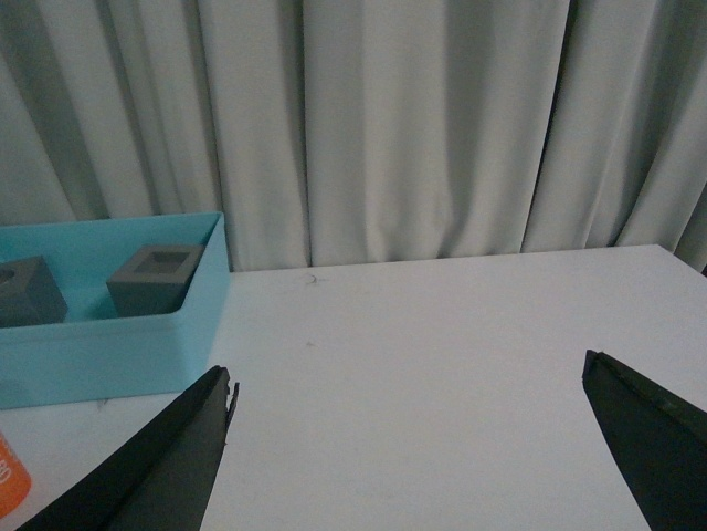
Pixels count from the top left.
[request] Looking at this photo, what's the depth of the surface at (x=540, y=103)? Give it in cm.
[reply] 54.8 cm.
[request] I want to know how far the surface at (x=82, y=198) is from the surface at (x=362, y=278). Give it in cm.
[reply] 39.4 cm
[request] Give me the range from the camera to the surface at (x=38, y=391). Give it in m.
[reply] Estimated at 0.426 m.
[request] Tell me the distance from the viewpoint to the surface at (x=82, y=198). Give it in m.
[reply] 0.582 m or so.
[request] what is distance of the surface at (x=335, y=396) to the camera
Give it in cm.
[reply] 44.5 cm.
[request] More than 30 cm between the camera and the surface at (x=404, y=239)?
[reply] yes
